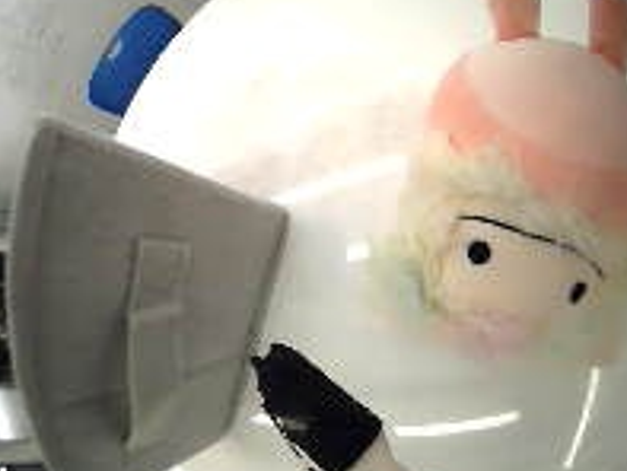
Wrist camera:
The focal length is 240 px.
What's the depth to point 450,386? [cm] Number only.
11.9
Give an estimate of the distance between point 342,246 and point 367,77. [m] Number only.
0.135
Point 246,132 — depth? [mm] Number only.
213
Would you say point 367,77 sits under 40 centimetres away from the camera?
Yes.
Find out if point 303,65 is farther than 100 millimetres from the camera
Yes.
